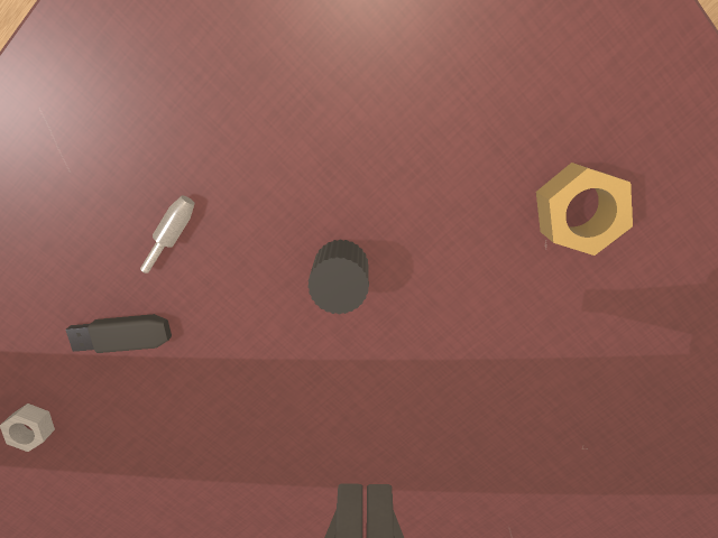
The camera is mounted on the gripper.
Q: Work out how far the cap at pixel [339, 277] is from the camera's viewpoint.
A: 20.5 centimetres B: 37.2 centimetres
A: A
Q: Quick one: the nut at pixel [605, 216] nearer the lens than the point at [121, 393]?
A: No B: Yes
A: B
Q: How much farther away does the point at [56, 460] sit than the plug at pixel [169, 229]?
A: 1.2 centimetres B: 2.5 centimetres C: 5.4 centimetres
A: C
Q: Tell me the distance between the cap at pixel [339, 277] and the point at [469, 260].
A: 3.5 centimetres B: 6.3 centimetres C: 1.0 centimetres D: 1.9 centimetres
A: B
